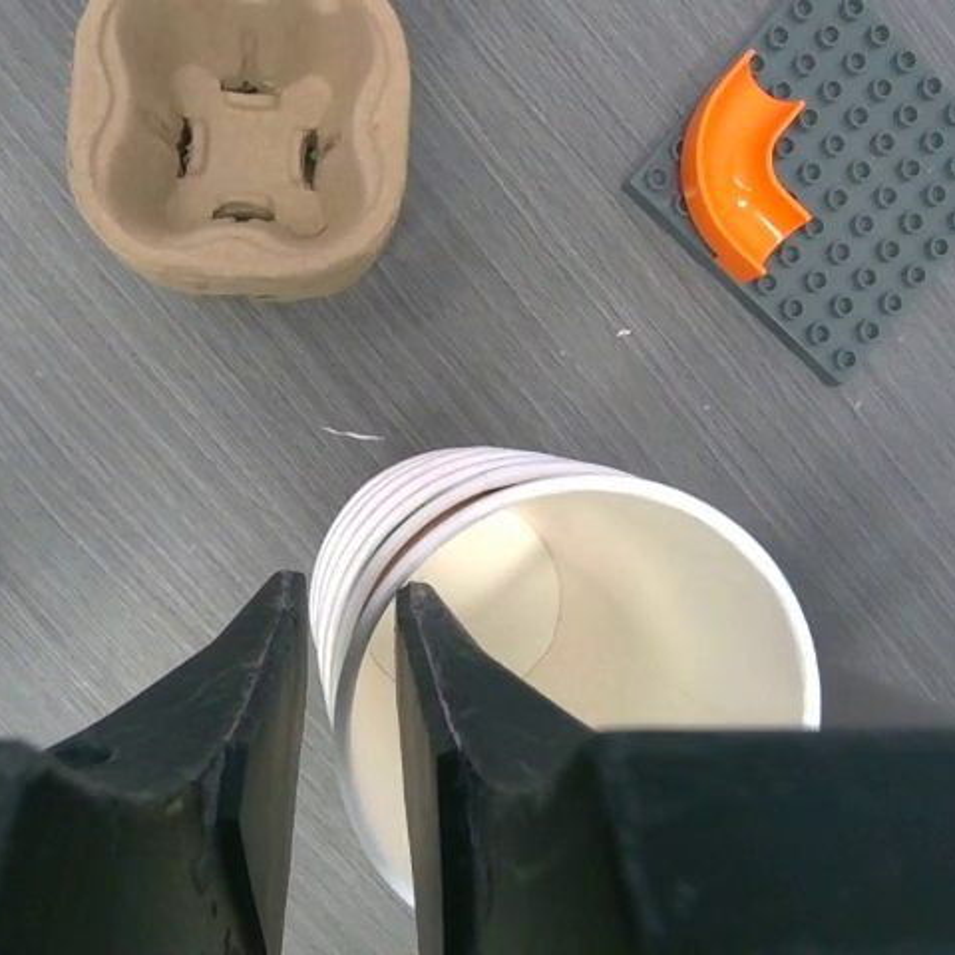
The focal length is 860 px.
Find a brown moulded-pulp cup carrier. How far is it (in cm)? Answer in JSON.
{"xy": [237, 94], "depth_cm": 30.6}
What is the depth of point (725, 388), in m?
0.372
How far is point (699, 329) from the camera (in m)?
0.369
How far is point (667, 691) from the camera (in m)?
0.187
